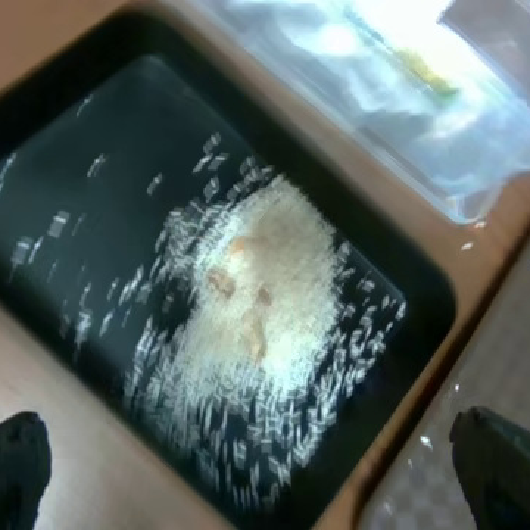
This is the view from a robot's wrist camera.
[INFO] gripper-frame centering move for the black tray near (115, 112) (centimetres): left by 8.3, up by 2.7
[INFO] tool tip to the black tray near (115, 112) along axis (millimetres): 239
